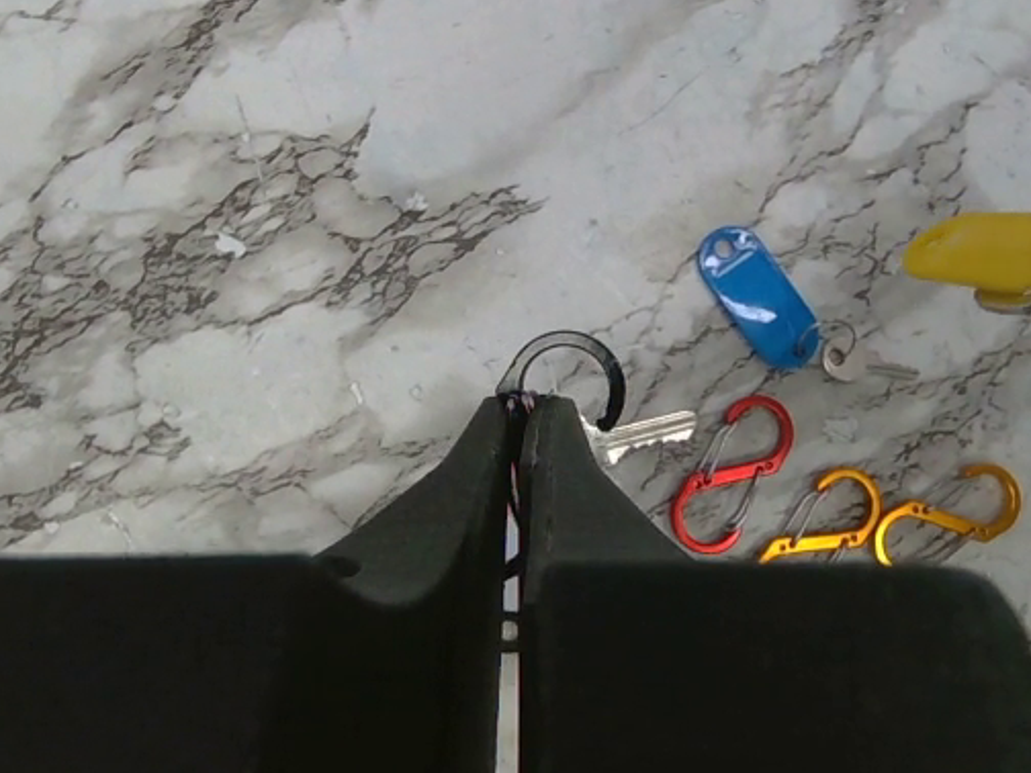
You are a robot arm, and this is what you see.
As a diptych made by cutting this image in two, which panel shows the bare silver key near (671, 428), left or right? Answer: Right
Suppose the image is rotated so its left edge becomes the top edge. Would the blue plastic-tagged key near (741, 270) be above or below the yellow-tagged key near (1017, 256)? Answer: Above
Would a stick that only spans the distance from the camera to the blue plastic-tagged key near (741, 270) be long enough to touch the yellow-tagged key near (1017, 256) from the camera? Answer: Yes
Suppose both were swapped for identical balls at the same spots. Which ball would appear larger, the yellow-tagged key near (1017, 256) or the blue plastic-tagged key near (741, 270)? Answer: The yellow-tagged key
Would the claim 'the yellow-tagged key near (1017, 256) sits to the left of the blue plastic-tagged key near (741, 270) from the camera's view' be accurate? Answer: No
